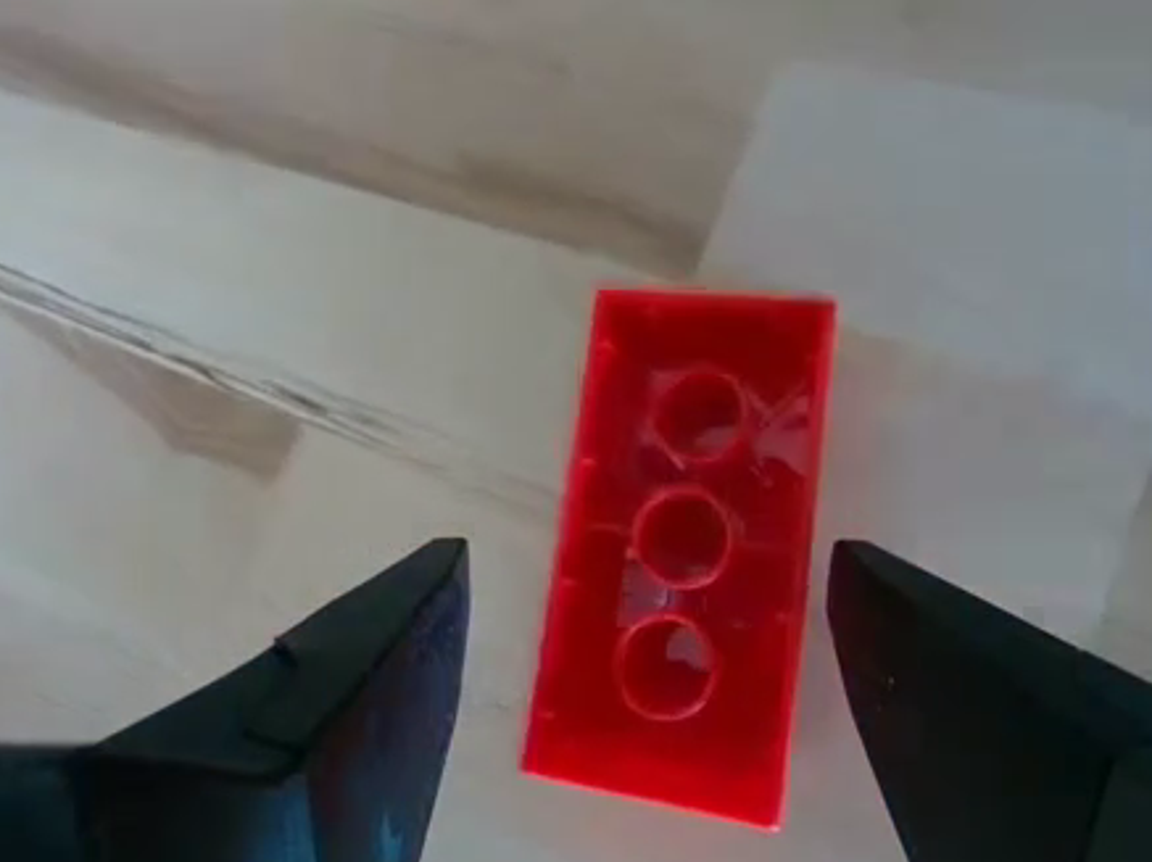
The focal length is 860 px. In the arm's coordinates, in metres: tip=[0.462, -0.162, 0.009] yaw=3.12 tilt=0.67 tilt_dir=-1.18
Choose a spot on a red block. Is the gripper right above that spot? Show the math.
Red block: pixel (665, 691)
Where the gripper would land: (664, 583)
Offset right in the picture ≈ 0.000 m
Offset up in the picture ≈ -0.014 m
Picture right, in the arm's axes = (cos(yaw), sin(yaw)) = (cos(3.12), sin(3.12)) = (-1.000, 0.022)
Picture up, in the arm's axes = (-sin(yaw), cos(yaw)) = (-0.022, -1.000)
Move = offset right × picture right + offset up × picture up = 0.000 × (-1.000, 0.022) + (-0.014) × (-0.022, -1.000) = (0.000, 0.014) m
New position = tip + move = (0.462, -0.162) + (0.000, 0.014) = (0.462, -0.148) m
Length of the move = √(0.000² + 0.014²) = 0.014 m
Lined up (within 0.02 m)? 0.014 < 0.02, so yes
